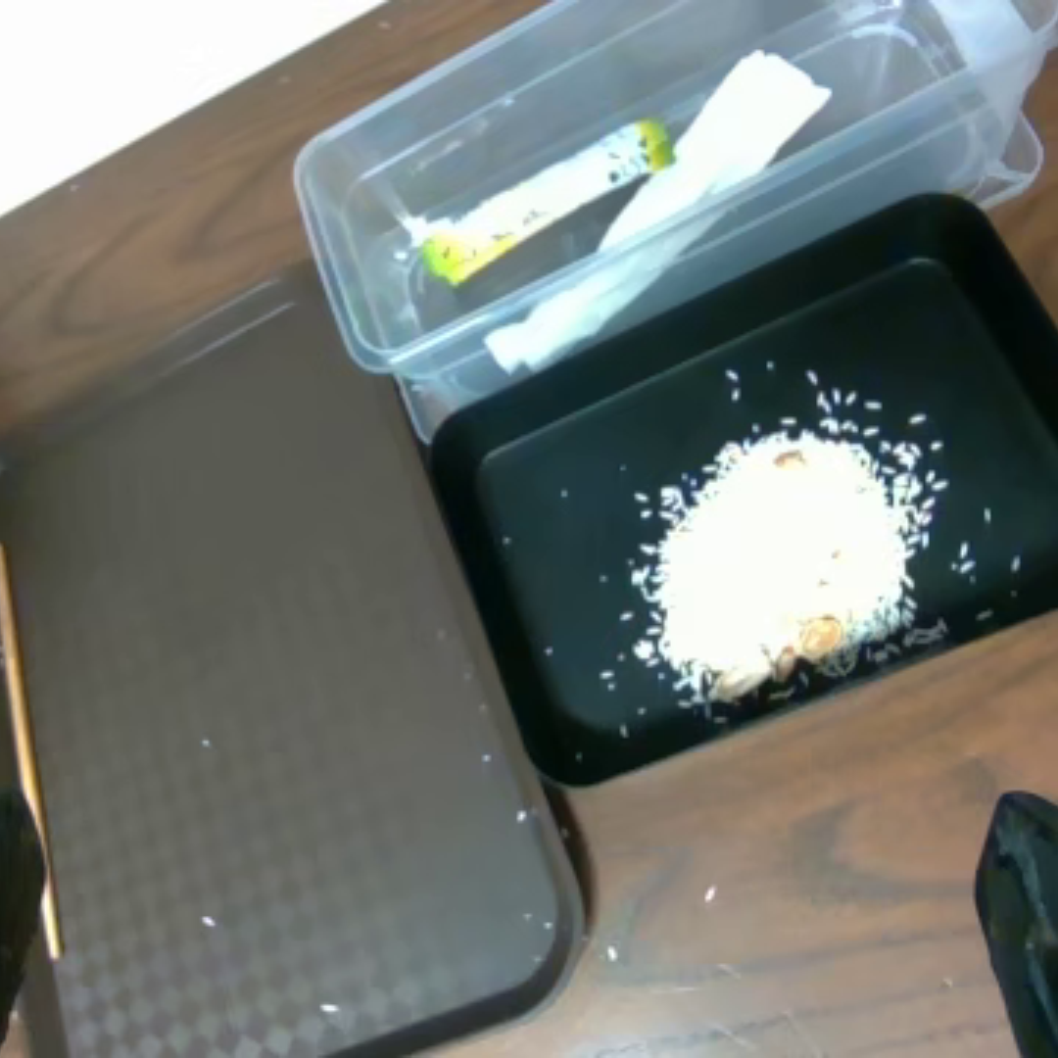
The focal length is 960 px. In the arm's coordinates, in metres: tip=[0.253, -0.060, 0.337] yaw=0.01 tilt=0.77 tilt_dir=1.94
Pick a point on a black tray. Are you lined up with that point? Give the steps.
Black tray: at (894, 310)
Where the gripper would land if it went straight down: (758, 821)
Offset right in the picture ≈ 0.078 m
Offset up in the picture ≈ 0.229 m
Picture right, in the arm's axes = (cos(yaw), sin(yaw)) = (cos(0.01), sin(0.01)) = (1.000, 0.010)
Picture up, in the arm's axes = (-sin(yaw), cos(yaw)) = (-0.010, 1.000)
Move = offset right × picture right + offset up × picture up = 0.078 × (1.000, 0.010) + 0.229 × (-0.010, 1.000) = (0.076, 0.230) m
New position = tip + move = (0.253, -0.060) + (0.076, 0.230) = (0.329, 0.170) m
Length of the move = √(0.076² + 0.230²) = 0.242 m
Lined up (within 0.02 m)? 0.242 ≥ 0.02, so no
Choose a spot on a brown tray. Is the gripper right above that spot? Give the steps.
Brown tray: at (318, 900)
Where the gripper would land if it went straight down: (758, 821)
Offset right in the picture ≈ -0.208 m
Offset up in the picture ≈ -0.040 m
Picture right, in the arm's axes = (cos(yaw), sin(yaw)) = (cos(0.01), sin(0.01)) = (1.000, 0.010)
Picture up, in the arm's axes = (-sin(yaw), cos(yaw)) = (-0.010, 1.000)
Move = offset right × picture right + offset up × picture up = -0.208 × (1.000, 0.010) + (-0.040) × (-0.010, 1.000) = (-0.208, -0.042) m
New position = tip + move = (0.253, -0.060) + (-0.208, -0.042) = (0.045, -0.102) m
Length of the move = √((-0.208)² + (-0.042)²) = 0.212 m
Lined up (within 0.02 m)? 0.212 ≥ 0.02, so no
